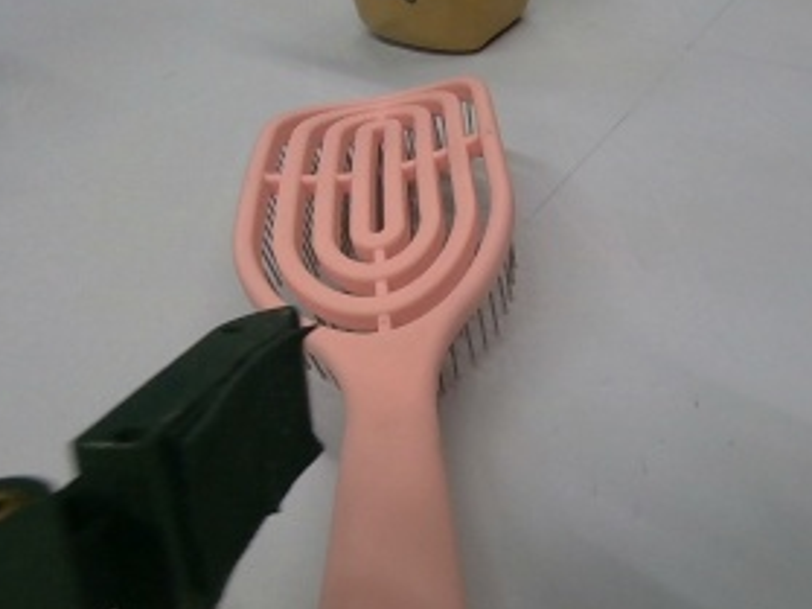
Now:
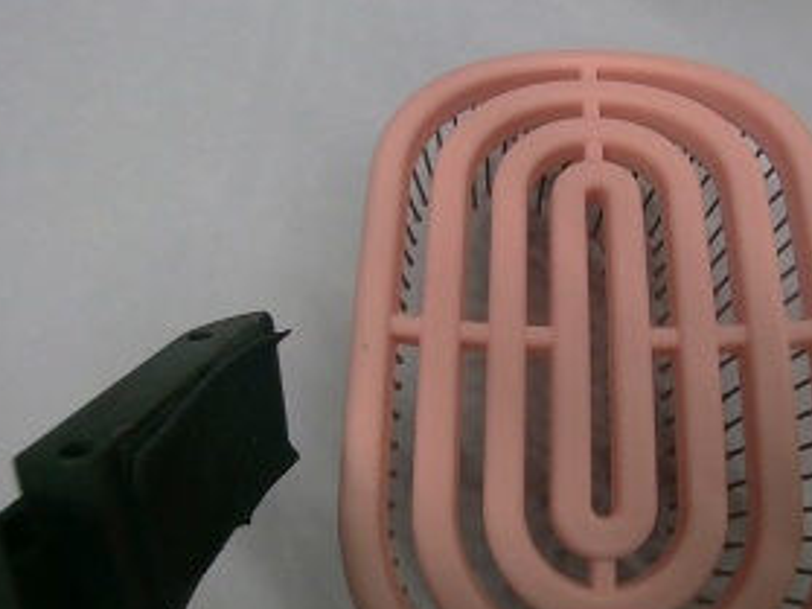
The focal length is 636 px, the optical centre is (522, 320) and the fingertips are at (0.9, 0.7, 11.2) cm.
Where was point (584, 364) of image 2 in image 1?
[366, 182]
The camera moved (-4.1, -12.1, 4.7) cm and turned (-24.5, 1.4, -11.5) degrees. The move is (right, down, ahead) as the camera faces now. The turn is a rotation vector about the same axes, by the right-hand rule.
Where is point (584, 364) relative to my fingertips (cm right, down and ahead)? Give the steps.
Same point in image 1: (366, 182)
Lens distortion: small
Corrected for the turn = (366, 182) rotated by (24.5, -1.4, 11.5) degrees = (381, -196)
Disparity in y = -196 - 364 = -560 px
Pixels from centre = -196 - 320 = -516 px
Depth = (focal length * move down - pixels from centre * move ahead) / disparity = (636 * (-12.1) - (-516) * 4.7) / (-560) = (-7695.6 - (-2425.2)) / (-560) = -5270.4 / (-560) = 9.4 cm
Right of the camera = (x - centre x) * depth / focal length = (584 - 522) * 9.4 / 636 = 0.9 cm
Down from the camera = (y - centre y) * depth / focal length = (364 - 320) * 9.4 / 636 = 0.7 cm
From the fingertips = (right, down, depth) - fingertips = (0.9, 0.7, 9.4) - (0.9, 0.7, 11.2) = (0.0, 0.0, -1.8) cm
Between the fingers? yes
